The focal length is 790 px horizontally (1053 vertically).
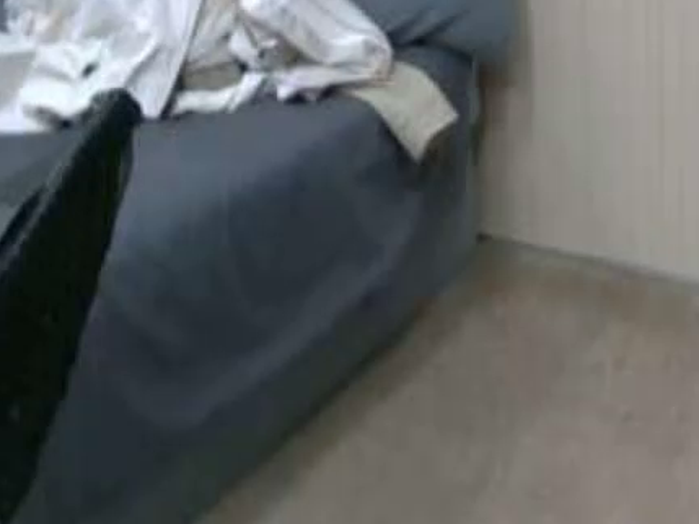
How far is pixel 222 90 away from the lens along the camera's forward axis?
3.276 ft

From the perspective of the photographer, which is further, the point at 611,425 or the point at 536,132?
the point at 536,132

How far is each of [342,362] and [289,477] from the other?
0.141 metres

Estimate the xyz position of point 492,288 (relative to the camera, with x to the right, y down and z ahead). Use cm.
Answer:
(20.9, 2.9, 115.5)

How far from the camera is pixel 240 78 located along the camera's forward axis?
100.6 centimetres

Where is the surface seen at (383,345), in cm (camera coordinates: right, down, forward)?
(4.7, 8.3, 108.4)

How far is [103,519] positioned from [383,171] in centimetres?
41.2

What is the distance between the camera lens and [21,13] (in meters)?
1.189

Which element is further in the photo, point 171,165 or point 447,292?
point 447,292

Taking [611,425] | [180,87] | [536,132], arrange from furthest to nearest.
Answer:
[536,132], [180,87], [611,425]

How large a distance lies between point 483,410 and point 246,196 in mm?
341

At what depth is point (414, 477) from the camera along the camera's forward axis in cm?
88.6

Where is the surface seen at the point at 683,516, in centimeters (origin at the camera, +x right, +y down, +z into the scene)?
(32.4, 18.5, 76.6)

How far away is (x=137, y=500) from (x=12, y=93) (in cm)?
45.5

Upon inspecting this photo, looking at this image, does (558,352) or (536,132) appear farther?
(536,132)

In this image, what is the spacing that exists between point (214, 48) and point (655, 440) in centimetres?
62.8

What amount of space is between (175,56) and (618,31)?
22.79 inches

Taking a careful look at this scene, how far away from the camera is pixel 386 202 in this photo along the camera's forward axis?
3.160ft

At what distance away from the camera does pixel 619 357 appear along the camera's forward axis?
977mm

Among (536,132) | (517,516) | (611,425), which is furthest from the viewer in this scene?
(536,132)

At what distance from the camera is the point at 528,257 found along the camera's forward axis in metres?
1.203

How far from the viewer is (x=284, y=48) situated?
99.8 cm

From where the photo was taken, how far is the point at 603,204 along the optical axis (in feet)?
3.676
